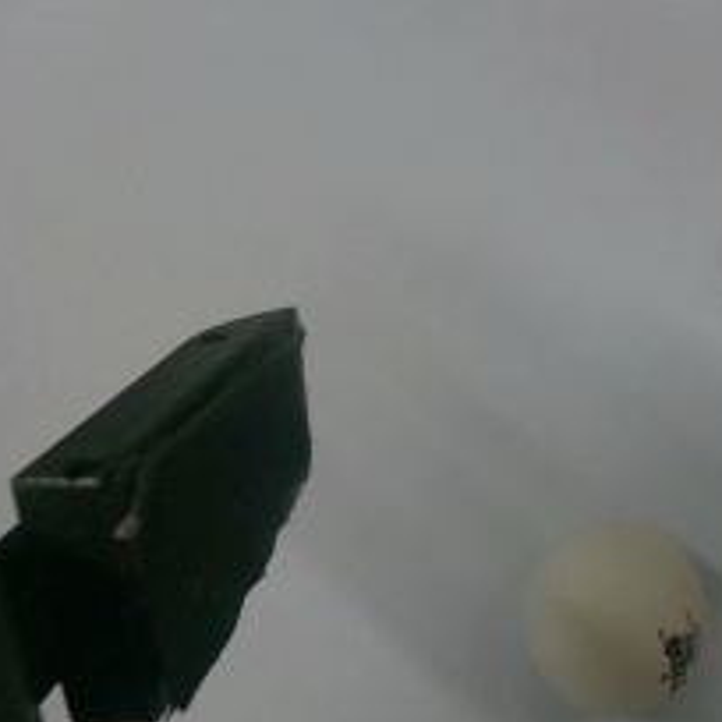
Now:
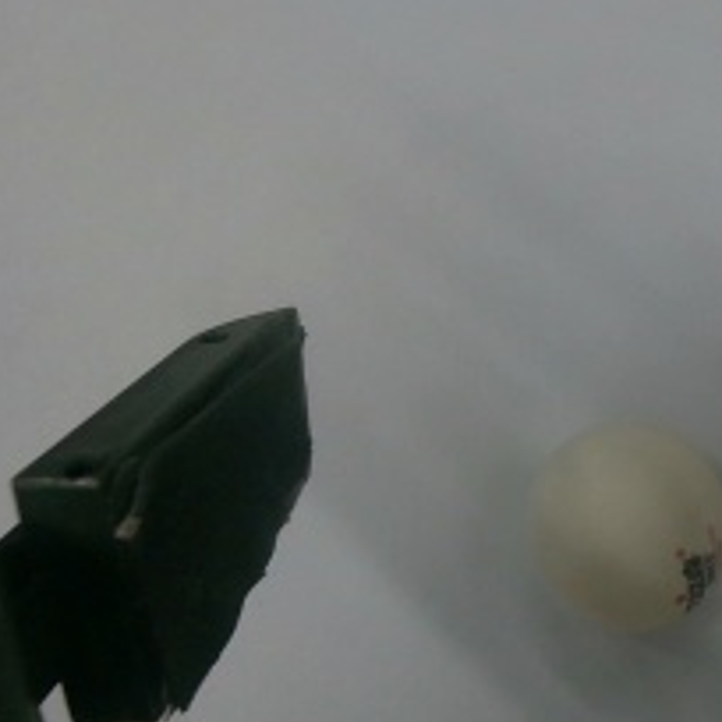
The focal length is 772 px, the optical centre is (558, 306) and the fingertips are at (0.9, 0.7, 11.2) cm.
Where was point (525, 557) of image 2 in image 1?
[520, 649]
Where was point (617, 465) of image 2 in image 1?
[600, 555]
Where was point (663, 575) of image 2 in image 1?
[647, 651]
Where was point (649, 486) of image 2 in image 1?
[629, 573]
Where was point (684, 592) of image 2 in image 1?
[668, 671]
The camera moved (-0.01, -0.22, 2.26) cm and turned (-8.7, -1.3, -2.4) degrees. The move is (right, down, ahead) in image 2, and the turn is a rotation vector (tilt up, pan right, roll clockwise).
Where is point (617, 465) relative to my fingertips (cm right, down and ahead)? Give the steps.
Same point in image 1: (600, 555)
Lens distortion: small
With the camera's turn undone = (600, 555) rotated by (8.7, 1.3, 2.4) degrees = (608, 433)
Disparity in y = 433 - 465 = -32 px
Pixels from centre = 433 - 306 = 127 px
Depth = (focal length * move down - pixels from centre * move ahead) / disparity = (772 * (-0.22) - 127 * 2.26) / (-32) = (-169.84 - 287.02) / (-32) = -456.86 / (-32) = 14.3 cm
Right of the camera = (x - centre x) * depth / focal length = (617 - 558) * 14.3 / 772 = 1.1 cm
Down from the camera = (y - centre y) * depth / focal length = (465 - 306) * 14.3 / 772 = 2.9 cm
From the fingertips = (right, down, depth) - fingertips = (1.1, 2.9, 14.3) - (0.9, 0.7, 11.2) = (0.2, 2.2, 3.1) cm
If I closed now, would that point be between the fingertips? no
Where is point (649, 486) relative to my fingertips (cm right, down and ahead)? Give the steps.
Same point in image 1: (629, 573)
Lens distortion: small
With the camera's turn undone = (629, 573) rotated by (8.7, 1.3, 2.4) degrees = (635, 451)
Disparity in y = 451 - 486 = -35 px
Pixels from centre = 451 - 306 = 145 px
Depth = (focal length * move down - pixels from centre * move ahead) / disparity = (772 * (-0.22) - 145 * 2.26) / (-35) = (-169.84 - 327.7) / (-35) = -497.54 / (-35) = 14.2 cm
Right of the camera = (x - centre x) * depth / focal length = (649 - 558) * 14.2 / 772 = 1.7 cm
Down from the camera = (y - centre y) * depth / focal length = (486 - 306) * 14.2 / 772 = 3.3 cm
From the fingertips = (right, down, depth) - fingertips = (1.7, 3.3, 14.2) - (0.9, 0.7, 11.2) = (0.8, 2.6, 3.0) cm
If I closed now, would that point be between the fingertips? no
